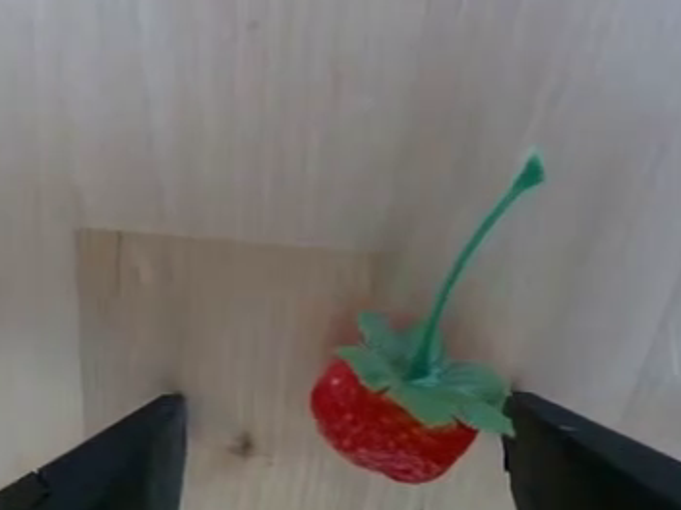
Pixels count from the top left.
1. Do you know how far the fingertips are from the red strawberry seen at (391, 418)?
Approximately 2.0 centimetres.
